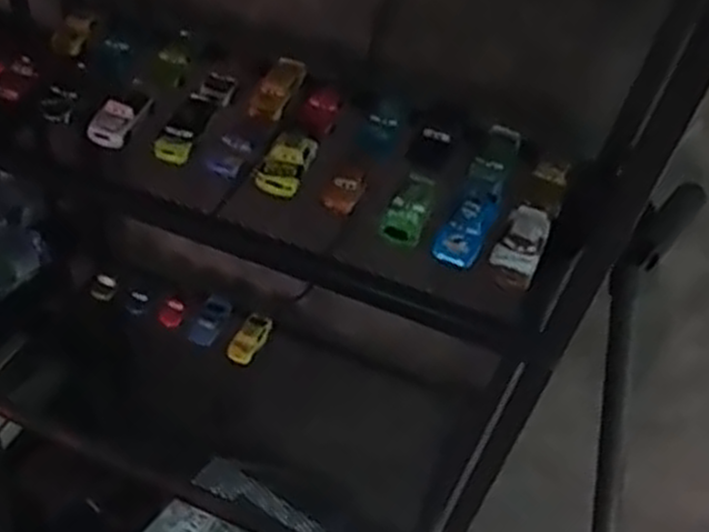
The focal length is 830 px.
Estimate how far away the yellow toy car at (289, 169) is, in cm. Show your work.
Endpoints: (300, 132), (268, 195)
Actual span: about 6.2 cm
Span in pixels = sqrt((300 - 268)^2 + (195 - 132)^2) = 71 px
Distance = focal length * actual span / span in pixels = 830 * 6.2 / 71 = 72.5 cm
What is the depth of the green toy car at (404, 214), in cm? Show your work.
Endpoints: (422, 174), (393, 243)
Actual span: about 6.3 cm
Span in pixels = sqrt((422 - 393)^2 + (243 - 174)^2) = 75 px
Distance = focal length * actual span / span in pixels = 830 * 6.3 / 75 = 69.7 cm
